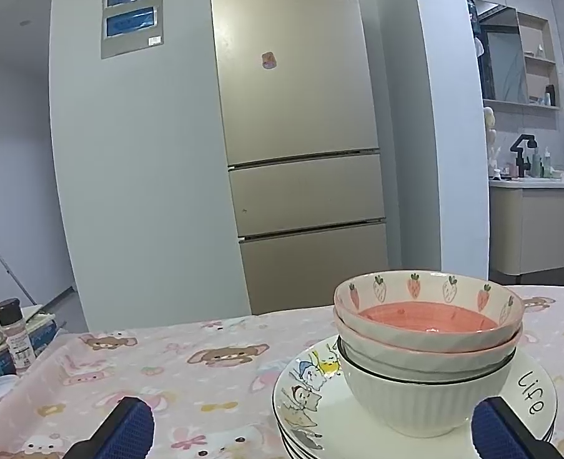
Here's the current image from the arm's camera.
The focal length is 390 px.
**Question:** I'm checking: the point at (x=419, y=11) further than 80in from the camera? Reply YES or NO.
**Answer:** NO

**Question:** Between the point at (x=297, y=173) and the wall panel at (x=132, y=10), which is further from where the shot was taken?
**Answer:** wall panel at (x=132, y=10)

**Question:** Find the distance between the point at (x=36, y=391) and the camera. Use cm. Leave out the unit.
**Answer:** 33.8

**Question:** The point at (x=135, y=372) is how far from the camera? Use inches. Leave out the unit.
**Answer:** 16.1

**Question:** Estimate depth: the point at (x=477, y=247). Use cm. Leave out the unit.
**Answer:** 143.6

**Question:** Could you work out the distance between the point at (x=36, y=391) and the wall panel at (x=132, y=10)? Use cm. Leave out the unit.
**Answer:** 186.4

